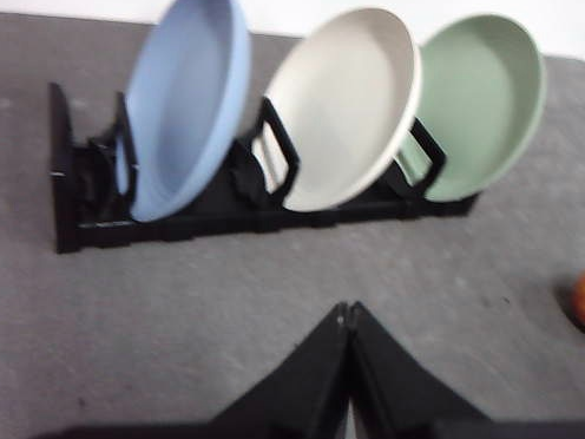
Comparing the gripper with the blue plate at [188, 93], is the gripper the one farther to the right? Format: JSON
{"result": true}
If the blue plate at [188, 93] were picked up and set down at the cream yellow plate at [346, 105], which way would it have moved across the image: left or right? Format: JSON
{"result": "right"}
